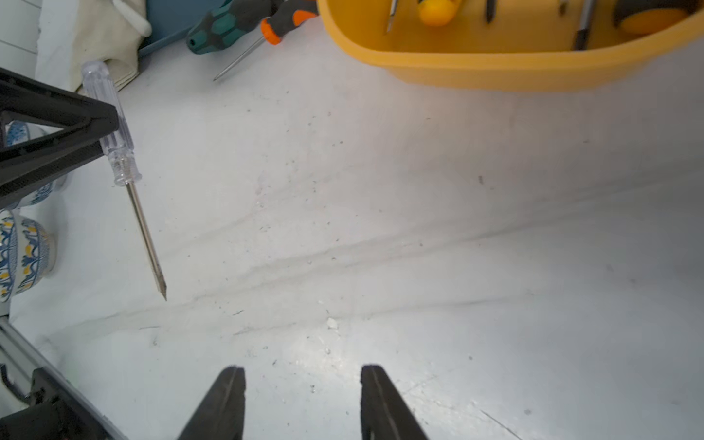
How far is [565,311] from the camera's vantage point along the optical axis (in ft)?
0.594

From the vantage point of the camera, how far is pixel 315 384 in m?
0.240

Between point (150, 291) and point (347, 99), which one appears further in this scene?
point (150, 291)

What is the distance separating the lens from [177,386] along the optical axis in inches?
11.98

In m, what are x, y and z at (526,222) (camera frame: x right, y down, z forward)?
(0.088, 0.000, 0.187)

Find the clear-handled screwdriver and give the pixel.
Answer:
(122, 163)

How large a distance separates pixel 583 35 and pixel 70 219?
0.573 metres

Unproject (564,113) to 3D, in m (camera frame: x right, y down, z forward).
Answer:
(0.105, -0.051, 0.180)

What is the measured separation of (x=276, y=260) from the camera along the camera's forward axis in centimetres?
25.5

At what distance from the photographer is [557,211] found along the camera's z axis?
0.182 meters

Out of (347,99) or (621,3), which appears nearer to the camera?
(621,3)

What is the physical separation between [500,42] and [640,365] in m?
0.158

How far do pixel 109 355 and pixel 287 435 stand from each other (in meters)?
0.264

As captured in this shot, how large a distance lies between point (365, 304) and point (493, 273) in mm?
78

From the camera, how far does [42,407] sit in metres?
0.370

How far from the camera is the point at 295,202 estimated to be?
248mm

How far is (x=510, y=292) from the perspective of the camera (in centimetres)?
19.1
